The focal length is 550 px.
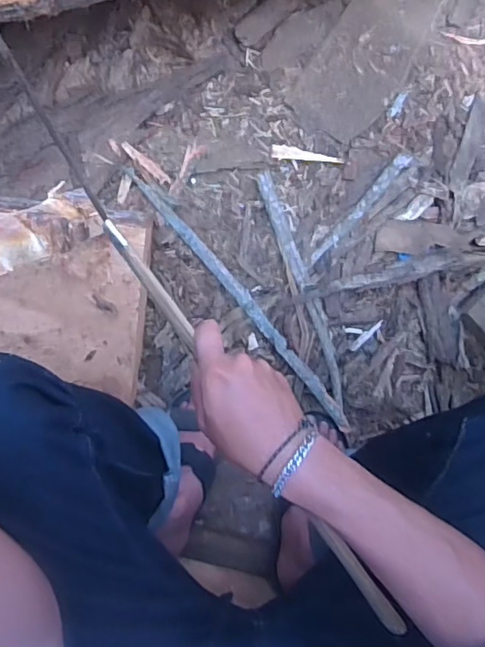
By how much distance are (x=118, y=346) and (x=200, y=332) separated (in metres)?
0.321

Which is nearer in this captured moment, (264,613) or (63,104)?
(264,613)

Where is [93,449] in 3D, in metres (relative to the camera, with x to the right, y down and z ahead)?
(-0.117, 0.099, 0.438)

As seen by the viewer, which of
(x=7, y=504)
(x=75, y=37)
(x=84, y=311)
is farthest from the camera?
(x=75, y=37)

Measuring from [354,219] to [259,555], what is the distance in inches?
21.93

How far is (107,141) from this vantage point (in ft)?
2.844

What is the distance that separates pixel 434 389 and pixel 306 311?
26.0 cm

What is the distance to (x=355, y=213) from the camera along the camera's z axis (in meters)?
0.921

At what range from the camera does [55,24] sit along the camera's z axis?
2.771ft

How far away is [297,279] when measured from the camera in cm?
93.2

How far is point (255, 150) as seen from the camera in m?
0.900

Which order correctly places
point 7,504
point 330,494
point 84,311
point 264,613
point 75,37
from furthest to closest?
point 75,37 > point 84,311 > point 264,613 > point 330,494 > point 7,504

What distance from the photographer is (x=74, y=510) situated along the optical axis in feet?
1.364

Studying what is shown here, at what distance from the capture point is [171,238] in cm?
91.8

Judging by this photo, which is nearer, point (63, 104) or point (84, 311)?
point (84, 311)

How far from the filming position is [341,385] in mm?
959

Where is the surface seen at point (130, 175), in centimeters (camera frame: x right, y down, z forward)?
(-18.1, -24.0, 88.1)

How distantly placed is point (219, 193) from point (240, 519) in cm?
52.0

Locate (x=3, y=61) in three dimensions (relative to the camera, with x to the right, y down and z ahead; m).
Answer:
(-0.375, -0.411, 0.847)

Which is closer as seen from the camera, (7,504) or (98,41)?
(7,504)

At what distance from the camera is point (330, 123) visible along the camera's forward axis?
911 mm

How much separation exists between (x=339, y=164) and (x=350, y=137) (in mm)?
48
